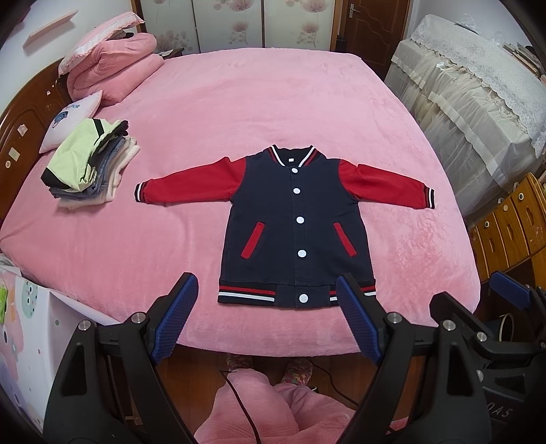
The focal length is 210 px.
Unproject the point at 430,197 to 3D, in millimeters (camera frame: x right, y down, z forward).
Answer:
(559, -81, 564)

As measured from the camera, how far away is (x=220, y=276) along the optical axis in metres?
0.450

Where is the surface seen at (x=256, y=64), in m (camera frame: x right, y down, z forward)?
(-0.086, -1.052, 1.126)

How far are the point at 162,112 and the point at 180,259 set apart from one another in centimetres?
79.2

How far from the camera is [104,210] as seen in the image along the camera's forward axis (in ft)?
1.805

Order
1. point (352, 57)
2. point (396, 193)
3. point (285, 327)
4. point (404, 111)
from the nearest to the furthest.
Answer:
point (285, 327)
point (396, 193)
point (404, 111)
point (352, 57)

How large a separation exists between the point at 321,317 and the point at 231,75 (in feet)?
4.224

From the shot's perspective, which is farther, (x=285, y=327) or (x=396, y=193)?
(x=396, y=193)

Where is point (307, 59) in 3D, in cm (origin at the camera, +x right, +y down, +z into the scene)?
(28.3, -120.2, 120.1)

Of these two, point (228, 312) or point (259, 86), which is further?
point (259, 86)

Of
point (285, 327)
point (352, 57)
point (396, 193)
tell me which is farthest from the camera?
point (352, 57)

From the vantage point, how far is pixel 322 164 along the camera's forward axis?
2.044ft

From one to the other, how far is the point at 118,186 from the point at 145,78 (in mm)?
1242

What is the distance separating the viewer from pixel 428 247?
0.487 metres

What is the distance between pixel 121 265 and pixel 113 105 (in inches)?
49.47

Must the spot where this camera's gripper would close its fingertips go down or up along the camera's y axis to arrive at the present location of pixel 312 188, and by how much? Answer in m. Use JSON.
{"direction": "up", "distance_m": 0.126}

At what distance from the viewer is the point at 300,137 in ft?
2.333

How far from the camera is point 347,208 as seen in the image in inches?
21.34

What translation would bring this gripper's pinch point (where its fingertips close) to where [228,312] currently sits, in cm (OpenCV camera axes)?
(-8.9, 16.2, 28.7)

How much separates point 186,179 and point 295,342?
52.6 centimetres

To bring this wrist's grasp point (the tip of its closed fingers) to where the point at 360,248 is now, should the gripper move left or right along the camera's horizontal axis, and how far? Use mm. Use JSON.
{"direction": "right", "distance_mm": 223}

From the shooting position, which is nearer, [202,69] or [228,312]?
[228,312]

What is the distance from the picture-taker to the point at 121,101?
1.016 m

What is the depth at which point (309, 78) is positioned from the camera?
1.008 meters

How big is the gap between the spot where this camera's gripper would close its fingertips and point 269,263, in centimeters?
34.1

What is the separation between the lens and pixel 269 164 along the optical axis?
0.620 m

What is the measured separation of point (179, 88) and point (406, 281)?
1.397 meters
